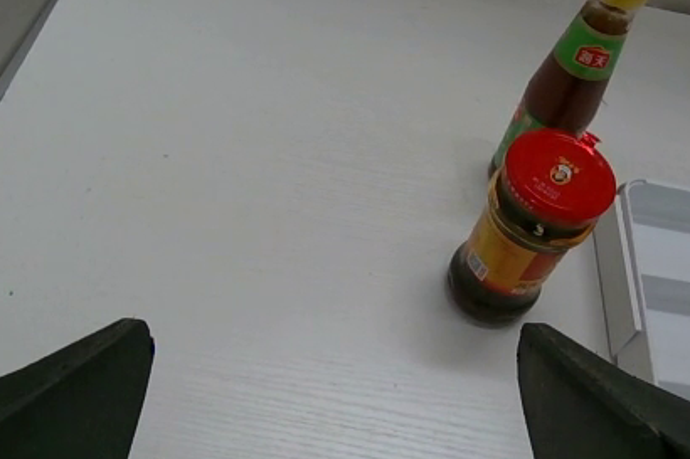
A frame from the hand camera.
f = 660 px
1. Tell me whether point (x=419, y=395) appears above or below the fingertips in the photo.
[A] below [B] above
[A] below
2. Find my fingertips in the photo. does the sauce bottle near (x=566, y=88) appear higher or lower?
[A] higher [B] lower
[A] higher
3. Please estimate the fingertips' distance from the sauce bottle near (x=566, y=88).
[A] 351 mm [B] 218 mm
[A] 351 mm
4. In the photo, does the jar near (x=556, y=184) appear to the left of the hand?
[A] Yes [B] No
[B] No
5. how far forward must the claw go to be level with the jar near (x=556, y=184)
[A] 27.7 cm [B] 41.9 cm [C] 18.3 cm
[C] 18.3 cm
